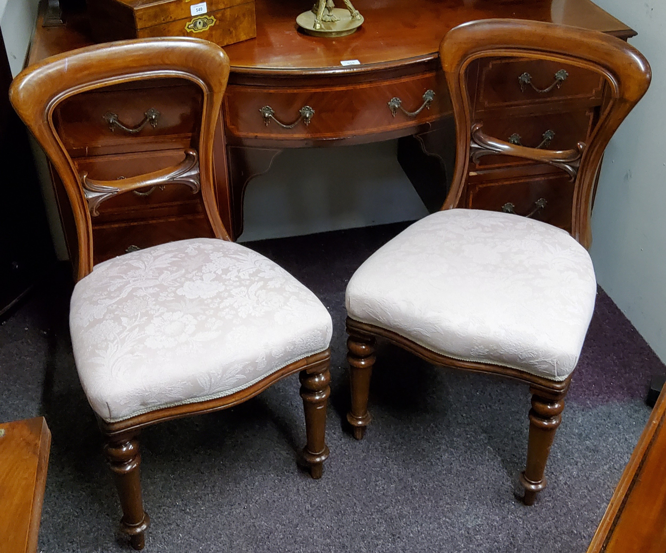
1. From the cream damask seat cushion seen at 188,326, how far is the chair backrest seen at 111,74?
That's roughly 1.6 feet.
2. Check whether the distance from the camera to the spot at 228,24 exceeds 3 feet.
Yes
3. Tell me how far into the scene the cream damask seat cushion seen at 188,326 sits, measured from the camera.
I'd say 6.0 feet.
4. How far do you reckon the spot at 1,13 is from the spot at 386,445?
About 4.2 feet apart.
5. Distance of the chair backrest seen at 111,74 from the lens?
That's 6.2 feet.
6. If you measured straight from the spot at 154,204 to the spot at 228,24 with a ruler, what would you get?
They're about 1.4 feet apart.
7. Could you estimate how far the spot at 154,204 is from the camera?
The depth is 7.2 feet.
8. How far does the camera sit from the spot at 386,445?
Roughly 7.1 feet.
